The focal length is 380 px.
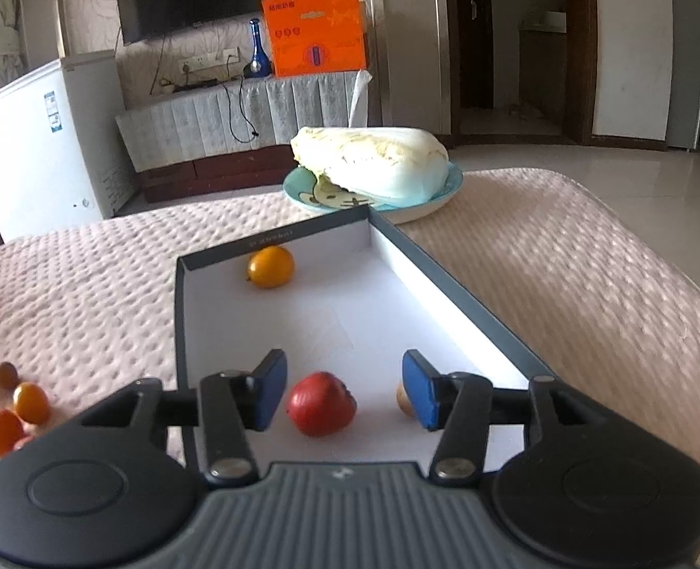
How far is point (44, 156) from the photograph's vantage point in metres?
1.302

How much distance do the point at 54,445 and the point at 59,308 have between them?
0.367 metres

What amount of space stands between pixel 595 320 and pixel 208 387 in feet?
0.885

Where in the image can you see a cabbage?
[371,161]

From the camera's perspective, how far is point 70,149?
4.319ft

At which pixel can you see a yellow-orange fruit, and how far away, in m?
[270, 267], 0.296 m

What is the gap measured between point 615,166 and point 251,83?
210.5cm

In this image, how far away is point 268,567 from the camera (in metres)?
0.037

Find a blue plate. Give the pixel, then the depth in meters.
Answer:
(436,202), 0.364 meters

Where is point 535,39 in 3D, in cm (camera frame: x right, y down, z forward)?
(155.1, -199.7, 240.2)

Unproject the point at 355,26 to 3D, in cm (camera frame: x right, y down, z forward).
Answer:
(2.7, -105.0, 130.6)

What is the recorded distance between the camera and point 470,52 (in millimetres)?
2683

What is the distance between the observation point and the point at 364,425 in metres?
0.201

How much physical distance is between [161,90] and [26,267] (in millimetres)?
1843

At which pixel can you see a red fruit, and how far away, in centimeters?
[321,403], 18.0 centimeters

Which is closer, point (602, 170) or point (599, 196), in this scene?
point (599, 196)

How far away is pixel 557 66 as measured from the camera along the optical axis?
225.0cm

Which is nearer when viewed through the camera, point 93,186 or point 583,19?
point 93,186

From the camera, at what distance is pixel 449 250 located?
338 millimetres

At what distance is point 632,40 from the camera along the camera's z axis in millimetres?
1578

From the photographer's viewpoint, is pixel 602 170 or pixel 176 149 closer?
pixel 176 149
